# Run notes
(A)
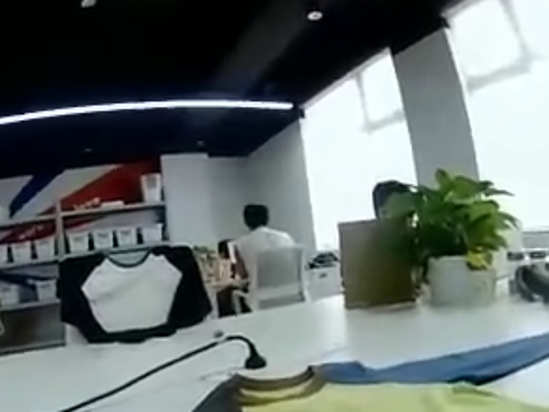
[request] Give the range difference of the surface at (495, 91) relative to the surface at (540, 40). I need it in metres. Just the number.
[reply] 0.42
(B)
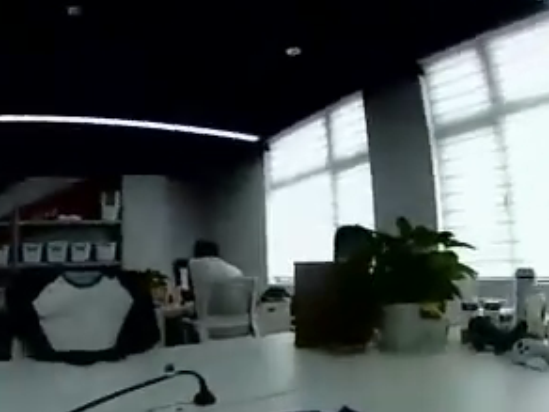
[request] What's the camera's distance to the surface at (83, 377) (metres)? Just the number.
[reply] 0.73
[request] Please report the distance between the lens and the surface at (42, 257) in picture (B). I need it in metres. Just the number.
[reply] 4.34
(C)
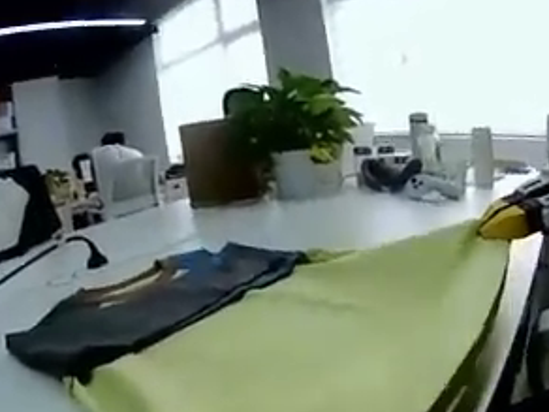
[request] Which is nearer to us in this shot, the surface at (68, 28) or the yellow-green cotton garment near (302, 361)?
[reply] yellow-green cotton garment near (302, 361)
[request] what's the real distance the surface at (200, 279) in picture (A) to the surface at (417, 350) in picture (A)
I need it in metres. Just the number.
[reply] 0.83
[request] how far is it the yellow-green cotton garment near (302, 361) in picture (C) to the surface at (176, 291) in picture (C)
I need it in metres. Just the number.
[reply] 0.21
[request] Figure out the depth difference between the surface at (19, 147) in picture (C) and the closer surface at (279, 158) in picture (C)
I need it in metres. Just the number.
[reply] 3.21
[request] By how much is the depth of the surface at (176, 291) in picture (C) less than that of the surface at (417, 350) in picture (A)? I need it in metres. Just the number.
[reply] 0.18
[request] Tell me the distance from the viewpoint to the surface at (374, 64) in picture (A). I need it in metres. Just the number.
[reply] 3.61
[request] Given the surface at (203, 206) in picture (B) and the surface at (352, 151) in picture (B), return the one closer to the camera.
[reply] surface at (352, 151) in picture (B)
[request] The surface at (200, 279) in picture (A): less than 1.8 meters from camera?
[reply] Yes
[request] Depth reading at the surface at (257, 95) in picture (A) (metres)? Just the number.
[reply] 4.47
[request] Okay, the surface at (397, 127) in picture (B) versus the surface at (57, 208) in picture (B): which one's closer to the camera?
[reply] surface at (397, 127) in picture (B)
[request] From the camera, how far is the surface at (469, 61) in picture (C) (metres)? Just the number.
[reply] 2.17
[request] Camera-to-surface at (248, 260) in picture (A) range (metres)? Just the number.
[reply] 2.86
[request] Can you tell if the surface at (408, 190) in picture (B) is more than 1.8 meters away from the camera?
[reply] Yes
